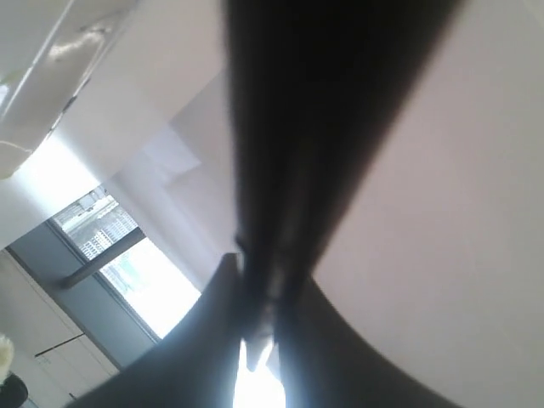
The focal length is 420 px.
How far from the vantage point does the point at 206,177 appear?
2.018ft

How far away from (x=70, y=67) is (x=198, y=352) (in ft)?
0.465

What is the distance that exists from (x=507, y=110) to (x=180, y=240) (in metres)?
0.508

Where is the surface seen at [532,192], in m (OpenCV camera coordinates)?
(0.263, 0.009, 0.424)

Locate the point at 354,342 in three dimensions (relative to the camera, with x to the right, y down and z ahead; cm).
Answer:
(1.5, 2.8, 7.5)

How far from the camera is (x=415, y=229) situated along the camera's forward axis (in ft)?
1.641

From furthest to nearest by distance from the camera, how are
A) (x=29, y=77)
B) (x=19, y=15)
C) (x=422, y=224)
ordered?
1. (x=422, y=224)
2. (x=29, y=77)
3. (x=19, y=15)

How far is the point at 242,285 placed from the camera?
0.308 feet

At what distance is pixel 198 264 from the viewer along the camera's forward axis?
0.708 meters

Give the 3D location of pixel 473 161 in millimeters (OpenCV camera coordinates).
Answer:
(210, -22, 437)

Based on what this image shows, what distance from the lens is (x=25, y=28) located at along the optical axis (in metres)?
0.127

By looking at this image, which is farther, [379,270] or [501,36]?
[379,270]

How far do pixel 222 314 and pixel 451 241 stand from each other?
1.514ft

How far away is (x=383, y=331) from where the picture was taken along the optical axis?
0.589m

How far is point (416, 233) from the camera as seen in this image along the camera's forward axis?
50.1 cm

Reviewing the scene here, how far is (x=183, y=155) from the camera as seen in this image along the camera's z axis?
24.19 inches

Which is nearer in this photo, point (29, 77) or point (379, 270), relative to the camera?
point (29, 77)

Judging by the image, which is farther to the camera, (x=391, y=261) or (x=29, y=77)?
(x=391, y=261)

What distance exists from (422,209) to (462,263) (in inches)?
3.13

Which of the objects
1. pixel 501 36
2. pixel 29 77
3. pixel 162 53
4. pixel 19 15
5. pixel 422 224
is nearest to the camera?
pixel 19 15

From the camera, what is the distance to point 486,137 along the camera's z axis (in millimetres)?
420

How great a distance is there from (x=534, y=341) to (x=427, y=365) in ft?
0.467

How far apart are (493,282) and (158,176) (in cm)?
48.0
